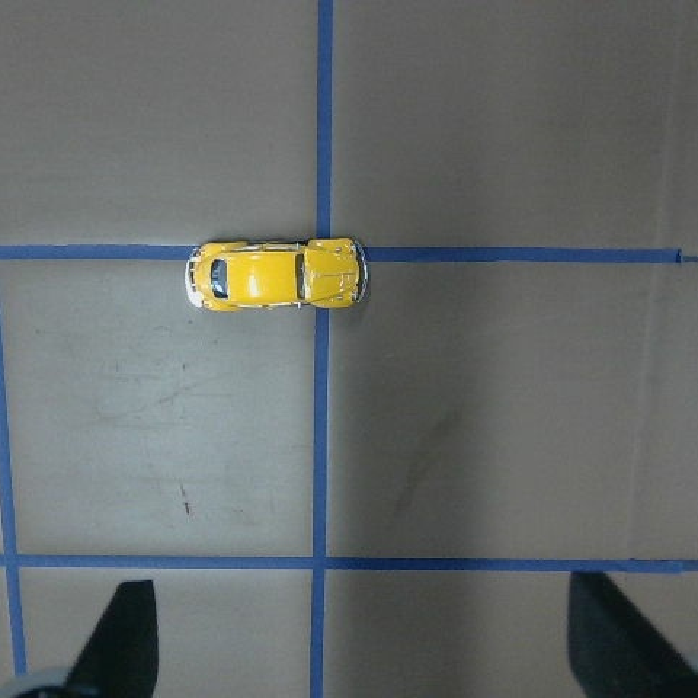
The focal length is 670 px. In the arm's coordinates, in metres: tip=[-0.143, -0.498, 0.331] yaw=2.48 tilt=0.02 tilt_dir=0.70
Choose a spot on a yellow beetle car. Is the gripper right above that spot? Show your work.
Yellow beetle car: pixel (316, 272)
Where the gripper would land: (327, 368)
Gap right in the picture ≈ -0.007 m
Gap up in the picture ≈ 0.071 m
Picture right, in the arm's axes = (cos(yaw), sin(yaw)) = (cos(2.48), sin(2.48)) = (-0.789, 0.614)
Picture up, in the arm's axes = (-sin(yaw), cos(yaw)) = (-0.614, -0.789)
Move = gap right × picture right + gap up × picture up = -0.007 × (-0.789, 0.614) + 0.071 × (-0.614, -0.789) = (-0.038, -0.060) m
Goal = tip + move = (-0.143, -0.498) + (-0.038, -0.060) = (-0.181, -0.558) m
Distance to move = √((-0.038)² + (-0.060)²) = 0.071 m
Lined up (within 0.02 m)? 0.071 ≥ 0.02, so no
